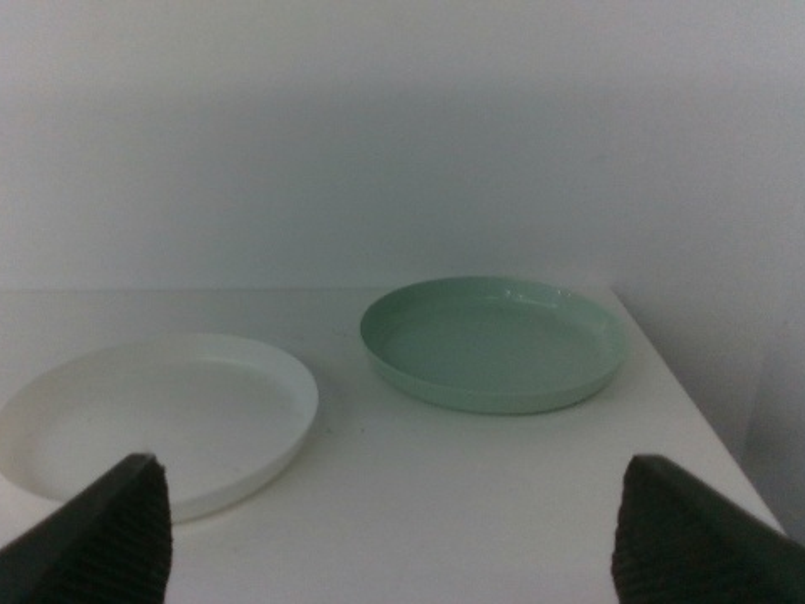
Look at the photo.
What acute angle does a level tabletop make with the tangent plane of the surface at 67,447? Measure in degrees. 1°
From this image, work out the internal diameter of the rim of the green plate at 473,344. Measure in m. 0.18 m
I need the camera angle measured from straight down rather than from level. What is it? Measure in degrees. 66°
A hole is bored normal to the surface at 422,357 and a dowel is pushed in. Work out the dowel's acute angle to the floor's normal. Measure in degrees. 0°
